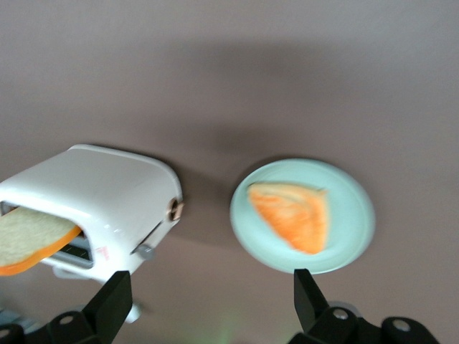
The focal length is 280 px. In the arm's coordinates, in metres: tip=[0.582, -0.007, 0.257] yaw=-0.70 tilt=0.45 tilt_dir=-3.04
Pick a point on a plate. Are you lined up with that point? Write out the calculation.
Plate: at (351, 236)
Spot straight below the gripper: (286, 131)
Gap right in the picture: about 0.106 m
Gap up in the picture: about -0.150 m
Picture right, in the arm's axes = (cos(yaw), sin(yaw)) = (cos(-0.70), sin(-0.70)) = (0.765, -0.644)
Picture up, in the arm's axes = (-sin(yaw), cos(yaw)) = (0.644, 0.765)
Move = gap right * picture right + gap up * picture up = 0.106 * (0.765, -0.644) + (-0.150) * (0.644, 0.765) = (-0.016, -0.183) m
Goal = tip + move = (0.582, -0.007) + (-0.016, -0.183) = (0.566, -0.190) m
Length of the move = sqrt((-0.016)^2 + (-0.183)^2) = 0.184 m
Lined up (within 0.02 m)? 0.184 >= 0.02, so no
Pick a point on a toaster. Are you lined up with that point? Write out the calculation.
Toaster: at (107, 190)
Spot straight below the gripper: (286, 131)
Gap right in the picture: about -0.214 m
Gap up in the picture: about -0.061 m
Picture right, in the arm's axes = (cos(yaw), sin(yaw)) = (cos(-0.70), sin(-0.70)) = (0.765, -0.644)
Picture up, in the arm's axes = (-sin(yaw), cos(yaw)) = (0.644, 0.765)
Move = gap right * picture right + gap up * picture up = -0.214 * (0.765, -0.644) + (-0.061) * (0.644, 0.765) = (-0.203, 0.091) m
Goal = tip + move = (0.582, -0.007) + (-0.203, 0.091) = (0.379, 0.084) m
Length of the move = sqrt((-0.203)^2 + 0.091^2) = 0.222 m
Lined up (within 0.02 m)? 0.222 >= 0.02, so no
